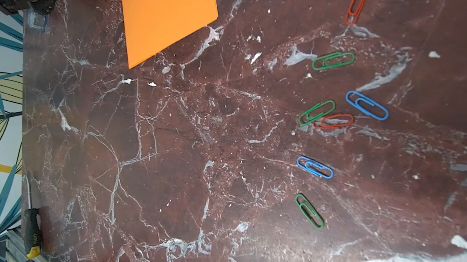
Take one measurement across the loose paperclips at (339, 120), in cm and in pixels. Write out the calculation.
True size ≈ 2.7 cm
Edge pixels: (314, 126), (354, 118)
Size in pixels = sqrt((354 - 314)^2 + (126 - 118)^2) = 41 px
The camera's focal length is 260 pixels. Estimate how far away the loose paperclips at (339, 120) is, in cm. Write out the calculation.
Depth = focal length * true size / size in pixels = 260 * 2.7 / 41 = 17.1 cm
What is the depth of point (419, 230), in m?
0.154
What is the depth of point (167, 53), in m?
0.286
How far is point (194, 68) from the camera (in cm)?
26.2
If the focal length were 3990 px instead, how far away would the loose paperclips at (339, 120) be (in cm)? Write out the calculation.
Depth = focal length * true size / size in pixels = 3990 * 2.7 / 41 = 262.8 cm
